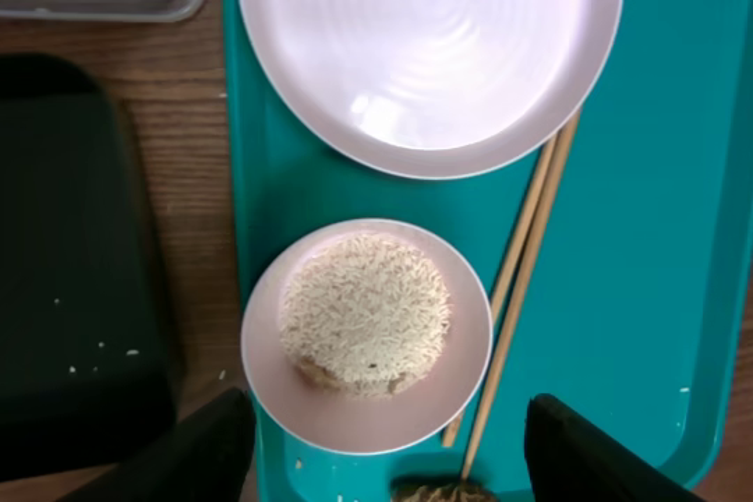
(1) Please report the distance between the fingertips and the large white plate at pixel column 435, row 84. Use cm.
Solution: 18.8
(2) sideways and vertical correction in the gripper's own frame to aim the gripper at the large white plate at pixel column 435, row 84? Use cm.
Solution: right: 2.3, up: 4.7
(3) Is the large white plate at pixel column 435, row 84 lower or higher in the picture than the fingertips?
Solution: higher
